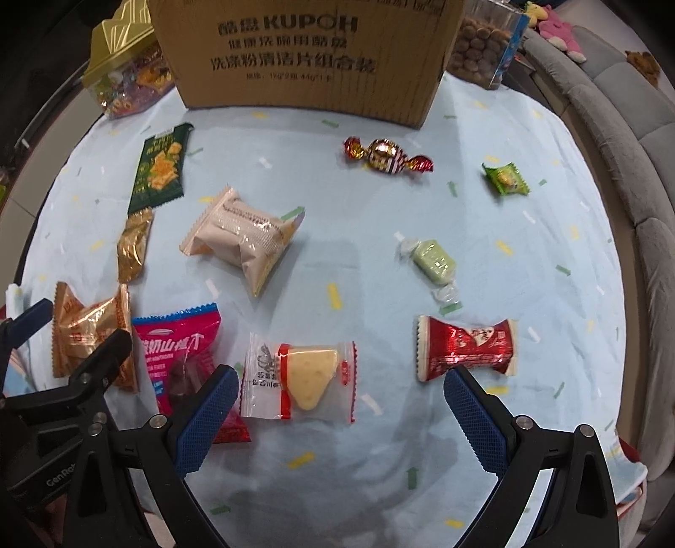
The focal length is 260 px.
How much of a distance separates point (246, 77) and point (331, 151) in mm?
104

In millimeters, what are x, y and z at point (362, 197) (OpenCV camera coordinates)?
(14, -60, 159)

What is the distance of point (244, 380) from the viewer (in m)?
0.117

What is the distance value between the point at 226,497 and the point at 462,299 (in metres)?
0.184

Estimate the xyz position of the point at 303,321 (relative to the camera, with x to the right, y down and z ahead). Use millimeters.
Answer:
(-20, 17, 136)

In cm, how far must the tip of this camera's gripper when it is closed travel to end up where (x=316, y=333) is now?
2.1

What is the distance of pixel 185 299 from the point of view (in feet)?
0.445

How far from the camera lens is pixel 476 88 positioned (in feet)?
0.711

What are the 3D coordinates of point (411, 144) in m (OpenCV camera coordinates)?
(0.055, -0.115, 0.176)

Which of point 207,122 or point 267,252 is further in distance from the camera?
point 207,122

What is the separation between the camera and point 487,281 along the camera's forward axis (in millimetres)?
147

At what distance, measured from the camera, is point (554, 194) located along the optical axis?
0.175 meters

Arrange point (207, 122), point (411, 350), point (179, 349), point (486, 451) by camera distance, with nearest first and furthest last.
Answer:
point (486, 451)
point (179, 349)
point (411, 350)
point (207, 122)

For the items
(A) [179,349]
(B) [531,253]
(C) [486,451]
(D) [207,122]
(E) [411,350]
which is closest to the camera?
(C) [486,451]

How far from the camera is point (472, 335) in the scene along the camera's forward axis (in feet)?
0.396

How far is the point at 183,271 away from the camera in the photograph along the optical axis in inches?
5.53

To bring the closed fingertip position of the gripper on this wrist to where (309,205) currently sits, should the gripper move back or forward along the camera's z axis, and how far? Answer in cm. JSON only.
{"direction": "forward", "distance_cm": 2.6}

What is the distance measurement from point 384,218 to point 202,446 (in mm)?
151

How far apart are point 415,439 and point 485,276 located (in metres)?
0.107

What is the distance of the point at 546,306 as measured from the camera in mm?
144

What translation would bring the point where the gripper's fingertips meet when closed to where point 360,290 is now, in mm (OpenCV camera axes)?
(9, -37, 13)

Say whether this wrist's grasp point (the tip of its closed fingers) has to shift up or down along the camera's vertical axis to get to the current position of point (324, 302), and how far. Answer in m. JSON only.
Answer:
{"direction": "up", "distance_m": 0.030}

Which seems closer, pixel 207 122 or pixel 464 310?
pixel 464 310

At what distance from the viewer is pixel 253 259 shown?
11.9cm

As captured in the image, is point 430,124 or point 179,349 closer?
point 179,349

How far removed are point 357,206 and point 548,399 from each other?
0.188m

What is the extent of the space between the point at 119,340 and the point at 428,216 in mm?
201
